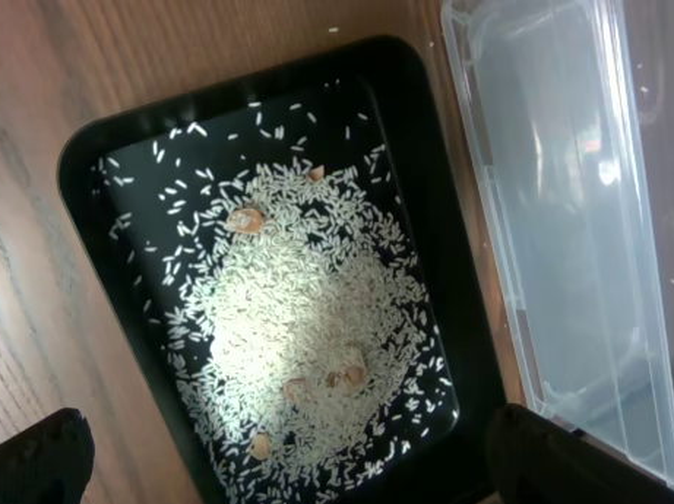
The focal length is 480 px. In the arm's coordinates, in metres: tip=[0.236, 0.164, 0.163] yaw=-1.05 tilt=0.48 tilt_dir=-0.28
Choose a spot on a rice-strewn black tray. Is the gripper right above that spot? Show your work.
Rice-strewn black tray: pixel (113, 289)
Spot straight below the gripper: (172, 284)
Offset right in the picture ≈ -0.030 m
Offset up in the picture ≈ 0.000 m
Picture right, in the arm's axes = (cos(yaw), sin(yaw)) = (cos(-1.05), sin(-1.05)) = (0.498, -0.867)
Picture up, in the arm's axes = (-sin(yaw), cos(yaw)) = (0.867, 0.498)
Move = offset right * picture right + offset up * picture up = -0.030 * (0.498, -0.867) + 0.000 * (0.867, 0.498) = (-0.015, 0.026) m
Goal = tip + move = (0.236, 0.164) + (-0.015, 0.026) = (0.221, 0.190) m
Length of the move = sqrt((-0.015)^2 + 0.026^2) = 0.030 m
Lined up (within 0.02 m)? 0.030 >= 0.02, so no
